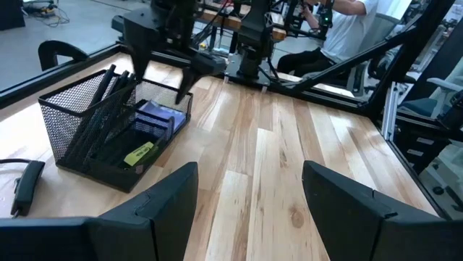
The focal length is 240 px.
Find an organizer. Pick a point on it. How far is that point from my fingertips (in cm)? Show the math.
Where the fingertips would meet: pixel (254, 173), depth ≈ 11.0 cm
Organizer: pixel (97, 133), depth ≈ 28.6 cm
Ahead = object depth − fingertip depth = 28.6 − 11.0 = 17.6 cm
Right of the fingertips ≈ -17.7 cm
Down from the fingertips ≈ -1.8 cm
Distance = √(ahead² + right² + down²) = √(17.6² + (-17.7)² + (-1.8)²) = 25.0 cm
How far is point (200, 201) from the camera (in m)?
0.314
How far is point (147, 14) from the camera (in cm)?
32.8
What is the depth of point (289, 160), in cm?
42.3
